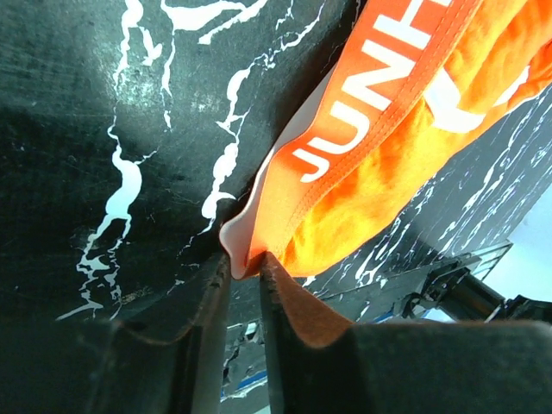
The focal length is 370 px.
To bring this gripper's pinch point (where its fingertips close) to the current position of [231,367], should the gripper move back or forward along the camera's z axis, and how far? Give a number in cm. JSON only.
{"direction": "forward", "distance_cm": 7.5}

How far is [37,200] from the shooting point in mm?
86

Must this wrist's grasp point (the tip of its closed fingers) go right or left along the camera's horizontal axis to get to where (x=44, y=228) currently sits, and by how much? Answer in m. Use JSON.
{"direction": "left", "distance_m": 0.046}

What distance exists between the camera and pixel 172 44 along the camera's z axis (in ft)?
0.29

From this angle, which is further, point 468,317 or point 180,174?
point 468,317

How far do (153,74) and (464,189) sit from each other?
301 mm

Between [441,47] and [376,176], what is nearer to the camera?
[441,47]

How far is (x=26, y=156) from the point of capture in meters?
0.08

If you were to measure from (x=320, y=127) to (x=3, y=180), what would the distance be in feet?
0.31

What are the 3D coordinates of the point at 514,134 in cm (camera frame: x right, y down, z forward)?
(20.0, -6.1, 32.6)

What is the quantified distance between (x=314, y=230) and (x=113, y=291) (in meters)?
0.08

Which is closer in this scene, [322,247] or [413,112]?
[413,112]

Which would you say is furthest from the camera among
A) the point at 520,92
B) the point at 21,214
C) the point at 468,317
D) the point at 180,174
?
the point at 468,317

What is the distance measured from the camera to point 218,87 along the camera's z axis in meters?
0.10

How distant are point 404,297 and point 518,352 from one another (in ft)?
1.37

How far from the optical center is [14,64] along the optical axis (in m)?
0.07

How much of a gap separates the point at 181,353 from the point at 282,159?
0.316ft

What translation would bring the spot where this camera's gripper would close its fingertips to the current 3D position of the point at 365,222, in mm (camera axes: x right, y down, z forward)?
(55, -12, 30)

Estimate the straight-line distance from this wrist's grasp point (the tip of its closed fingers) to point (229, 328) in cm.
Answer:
6.3

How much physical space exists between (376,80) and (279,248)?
71 mm

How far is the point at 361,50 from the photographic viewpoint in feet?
0.39

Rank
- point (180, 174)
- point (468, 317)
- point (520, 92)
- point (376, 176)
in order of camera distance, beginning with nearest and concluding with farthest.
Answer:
1. point (180, 174)
2. point (376, 176)
3. point (520, 92)
4. point (468, 317)

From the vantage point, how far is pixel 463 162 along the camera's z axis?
0.924ft

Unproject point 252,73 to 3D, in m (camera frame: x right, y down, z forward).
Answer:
(-0.007, -0.039, 0.108)

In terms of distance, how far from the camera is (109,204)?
0.329ft

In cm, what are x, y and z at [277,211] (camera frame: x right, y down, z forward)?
(0.0, 0.2, 14.1)

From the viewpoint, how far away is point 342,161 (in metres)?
0.14
